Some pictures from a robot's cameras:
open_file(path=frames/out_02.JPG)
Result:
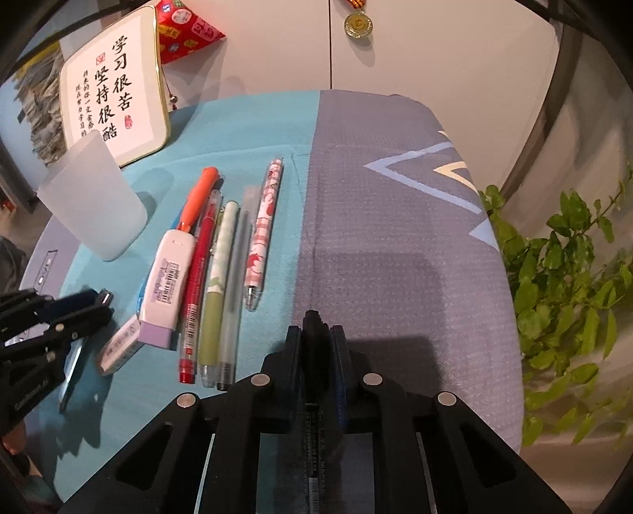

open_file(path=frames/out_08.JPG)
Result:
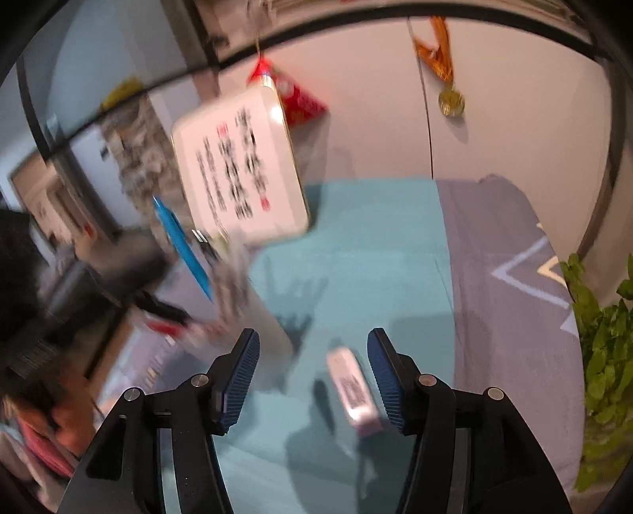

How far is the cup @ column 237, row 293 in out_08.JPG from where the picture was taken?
~15.9 cm
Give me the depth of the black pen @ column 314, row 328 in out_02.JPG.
~11.8 cm
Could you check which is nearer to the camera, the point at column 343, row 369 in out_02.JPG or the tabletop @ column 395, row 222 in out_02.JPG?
the point at column 343, row 369 in out_02.JPG
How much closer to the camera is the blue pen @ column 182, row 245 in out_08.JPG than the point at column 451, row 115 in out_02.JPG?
25.5 cm
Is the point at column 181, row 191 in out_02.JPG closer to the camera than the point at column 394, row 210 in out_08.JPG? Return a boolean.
true
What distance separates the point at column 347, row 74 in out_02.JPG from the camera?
~40.3 cm
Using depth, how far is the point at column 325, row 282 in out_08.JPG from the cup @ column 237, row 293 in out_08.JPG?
~13.1 cm
